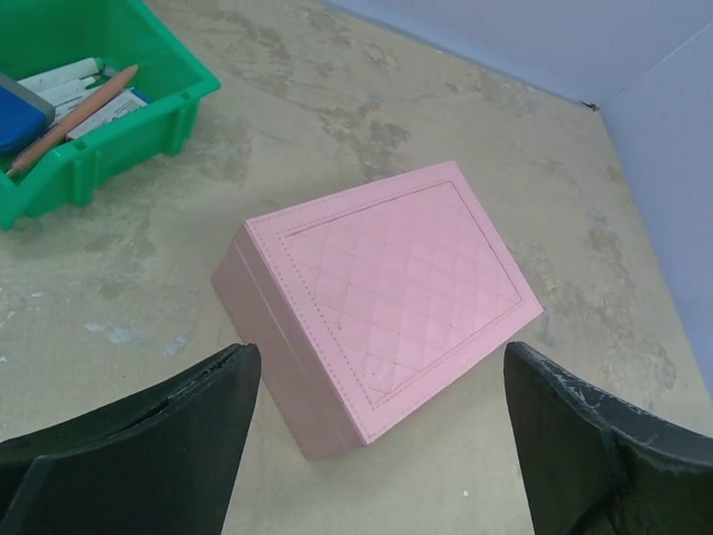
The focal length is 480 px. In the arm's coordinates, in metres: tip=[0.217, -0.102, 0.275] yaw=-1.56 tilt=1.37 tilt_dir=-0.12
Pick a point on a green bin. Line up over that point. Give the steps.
Green bin: pixel (21, 38)
Spot straight below the gripper: (200, 456)
Offset right in the picture: about -0.189 m
Offset up in the picture: about 0.266 m
Picture right, in the arm's axes = (cos(yaw), sin(yaw)) = (cos(-1.56), sin(-1.56)) = (0.011, -1.000)
Picture up, in the arm's axes = (-sin(yaw), cos(yaw)) = (1.000, 0.011)
Move = offset right * picture right + offset up * picture up = -0.189 * (0.011, -1.000) + 0.266 * (1.000, 0.011) = (0.264, 0.192) m
Target = tip + move = (0.217, -0.102) + (0.264, 0.192) = (0.481, 0.090) m
Distance to move = sqrt(0.264^2 + 0.192^2) = 0.326 m
Lined up already (within 0.02 m)? 0.326 >= 0.02, so no
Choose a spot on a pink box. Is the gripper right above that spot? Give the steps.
Pink box: pixel (372, 289)
Spot straight below the gripper: (200, 456)
Offset right in the picture: about 0.080 m
Offset up in the picture: about 0.113 m
Picture right, in the arm's axes = (cos(yaw), sin(yaw)) = (cos(-1.56), sin(-1.56)) = (0.011, -1.000)
Picture up, in the arm's axes = (-sin(yaw), cos(yaw)) = (1.000, 0.011)
Move = offset right * picture right + offset up * picture up = 0.080 * (0.011, -1.000) + 0.113 * (1.000, 0.011) = (0.114, -0.079) m
Target = tip + move = (0.217, -0.102) + (0.114, -0.079) = (0.331, -0.181) m
Distance to move = sqrt(0.114^2 + (-0.079)^2) = 0.139 m
Lined up (within 0.02 m)? 0.139 >= 0.02, so no
